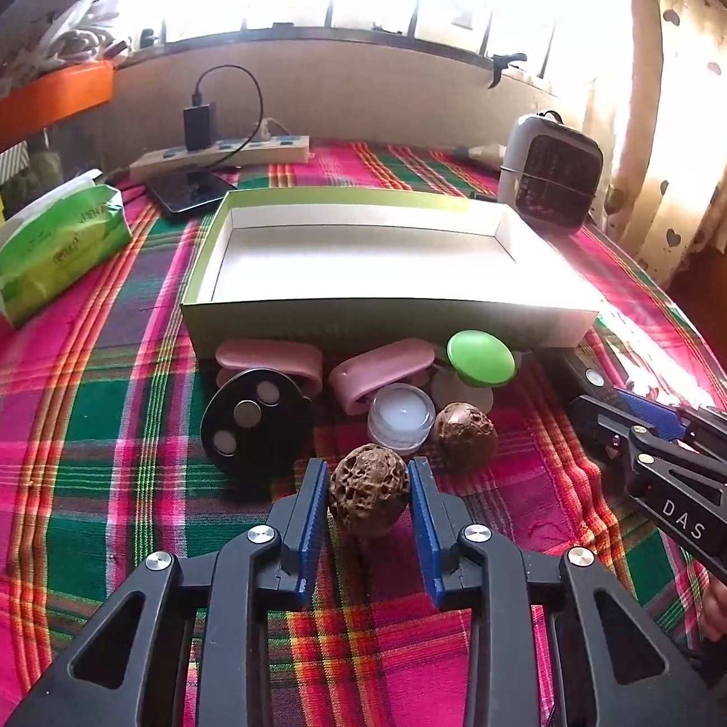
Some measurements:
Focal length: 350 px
Input: To move the black disc at x=256, y=420 onto the spot where the empty shallow box at x=385, y=324 is, which way and how far in camera left/right, up/down and forward/back? Answer in cm. Round it.
Output: right by 5 cm, up by 4 cm, forward by 4 cm
Input: vertically in the picture, does the empty shallow box at x=385, y=324 go down or up to reach the rough brown walnut?
Output: down
Input: which direction in depth does the empty shallow box at x=385, y=324 travel to get to the rough brown walnut: farther from the camera or closer to it?
Output: closer
Input: So the gripper opens to 6 cm. Is the rough brown walnut too wide for it?
Output: nope
Input: As the image shows it, is the black disc left or right of the rough brown walnut?
Output: left
Input: Where the black disc is the reference, is the green-capped mushroom lamp right or left of it in the photo?
Output: right
